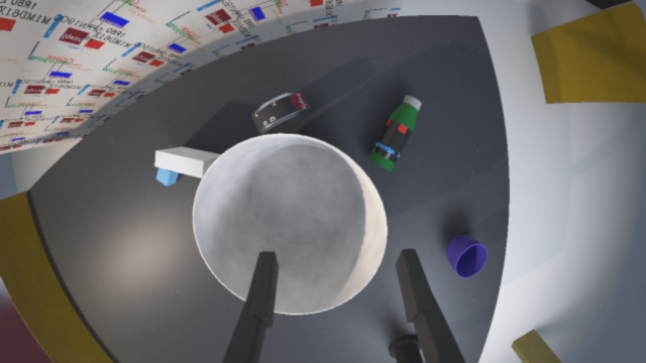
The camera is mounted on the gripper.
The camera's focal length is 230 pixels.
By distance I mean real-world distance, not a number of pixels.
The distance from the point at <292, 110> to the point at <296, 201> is 168 mm.
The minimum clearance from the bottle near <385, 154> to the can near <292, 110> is 116 mm.
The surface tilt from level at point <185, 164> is 0°.
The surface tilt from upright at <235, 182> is 8°.
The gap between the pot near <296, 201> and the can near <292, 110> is 16 mm.
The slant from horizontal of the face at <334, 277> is 86°.
